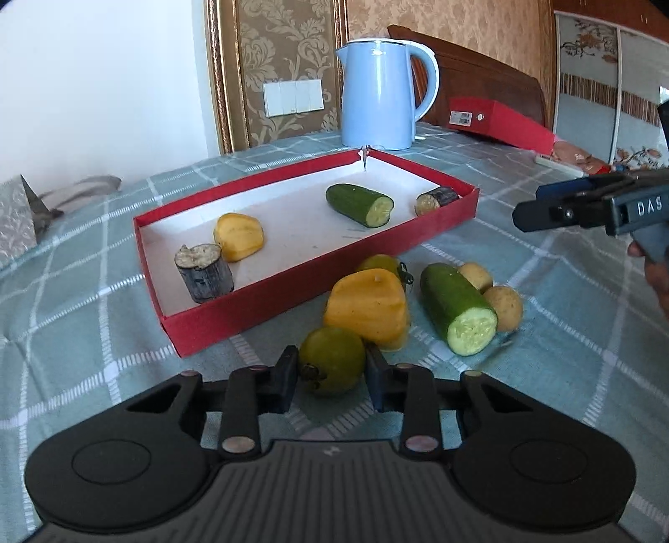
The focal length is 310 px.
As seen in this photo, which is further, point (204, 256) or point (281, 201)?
point (281, 201)

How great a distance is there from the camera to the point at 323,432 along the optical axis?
0.134m

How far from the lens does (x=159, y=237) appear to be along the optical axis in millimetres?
291

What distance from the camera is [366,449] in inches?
2.31

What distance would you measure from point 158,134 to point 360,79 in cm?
48.9

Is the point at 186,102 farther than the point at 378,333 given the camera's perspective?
Yes

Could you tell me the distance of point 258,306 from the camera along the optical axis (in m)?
0.187

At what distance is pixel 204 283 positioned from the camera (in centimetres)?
20.1

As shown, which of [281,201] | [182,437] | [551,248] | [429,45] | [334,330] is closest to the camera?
[182,437]

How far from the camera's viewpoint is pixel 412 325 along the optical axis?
0.190 meters

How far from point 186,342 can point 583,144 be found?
147.02 inches

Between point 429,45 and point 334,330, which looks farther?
point 429,45

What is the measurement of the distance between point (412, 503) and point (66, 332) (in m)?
0.271

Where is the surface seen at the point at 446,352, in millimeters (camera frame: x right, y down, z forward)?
(68, 43, 171)

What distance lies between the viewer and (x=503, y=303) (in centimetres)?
17.1

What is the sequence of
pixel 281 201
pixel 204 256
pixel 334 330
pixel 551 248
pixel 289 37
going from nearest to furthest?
pixel 334 330
pixel 204 256
pixel 551 248
pixel 281 201
pixel 289 37

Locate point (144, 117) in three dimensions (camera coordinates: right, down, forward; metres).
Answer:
(-0.444, -0.385, 0.573)

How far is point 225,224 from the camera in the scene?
245 mm

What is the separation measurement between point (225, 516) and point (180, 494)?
1.0cm

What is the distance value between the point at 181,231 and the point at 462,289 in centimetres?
27.6

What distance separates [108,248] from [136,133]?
0.468 meters

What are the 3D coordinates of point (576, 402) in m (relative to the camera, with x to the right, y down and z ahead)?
(0.140, 0.071, 0.127)

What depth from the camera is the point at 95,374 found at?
0.512 feet
